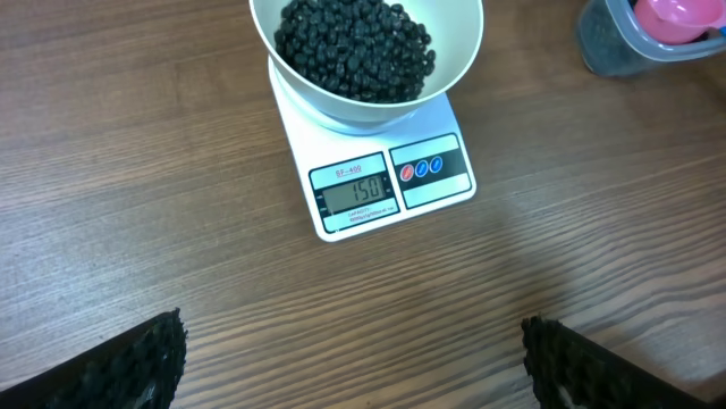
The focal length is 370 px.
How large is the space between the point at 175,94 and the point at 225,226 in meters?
0.125

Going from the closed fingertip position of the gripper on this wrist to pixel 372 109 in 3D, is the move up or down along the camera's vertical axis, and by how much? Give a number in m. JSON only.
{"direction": "up", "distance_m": 0.097}

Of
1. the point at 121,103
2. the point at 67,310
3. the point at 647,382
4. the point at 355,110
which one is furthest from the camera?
the point at 121,103

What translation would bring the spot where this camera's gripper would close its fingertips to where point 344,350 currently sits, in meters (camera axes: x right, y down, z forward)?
(-0.016, 0.086, 0.208)

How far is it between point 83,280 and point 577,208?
44.5 cm

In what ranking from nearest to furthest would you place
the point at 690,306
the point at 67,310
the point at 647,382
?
the point at 647,382 → the point at 67,310 → the point at 690,306

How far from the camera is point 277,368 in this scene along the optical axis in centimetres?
29.1

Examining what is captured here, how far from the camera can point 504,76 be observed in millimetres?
387

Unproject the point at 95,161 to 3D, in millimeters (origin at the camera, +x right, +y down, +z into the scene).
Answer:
(-219, -35, 297)

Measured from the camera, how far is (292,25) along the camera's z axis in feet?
0.956

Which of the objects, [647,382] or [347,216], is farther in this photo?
[347,216]

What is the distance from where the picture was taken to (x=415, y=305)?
32.2cm

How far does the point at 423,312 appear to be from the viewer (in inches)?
12.65

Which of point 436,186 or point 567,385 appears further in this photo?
point 436,186

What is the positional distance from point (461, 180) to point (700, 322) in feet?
0.967

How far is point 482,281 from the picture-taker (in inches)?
13.28

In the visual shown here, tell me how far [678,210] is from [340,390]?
40.0cm

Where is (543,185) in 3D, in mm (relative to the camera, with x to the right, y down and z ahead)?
(180, -20, 370)

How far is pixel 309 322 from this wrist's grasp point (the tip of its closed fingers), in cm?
22.1

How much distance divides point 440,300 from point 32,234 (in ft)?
1.084

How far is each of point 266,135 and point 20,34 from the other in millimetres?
218

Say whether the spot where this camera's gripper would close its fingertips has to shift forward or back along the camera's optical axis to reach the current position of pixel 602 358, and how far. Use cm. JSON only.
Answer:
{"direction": "back", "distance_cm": 2.4}

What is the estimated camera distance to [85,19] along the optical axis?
319 millimetres

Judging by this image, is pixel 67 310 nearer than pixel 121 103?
Yes

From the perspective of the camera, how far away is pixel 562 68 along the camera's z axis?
404 millimetres

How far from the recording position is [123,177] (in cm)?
29.8

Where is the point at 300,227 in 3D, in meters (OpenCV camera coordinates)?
(-0.055, 0.019, 0.316)
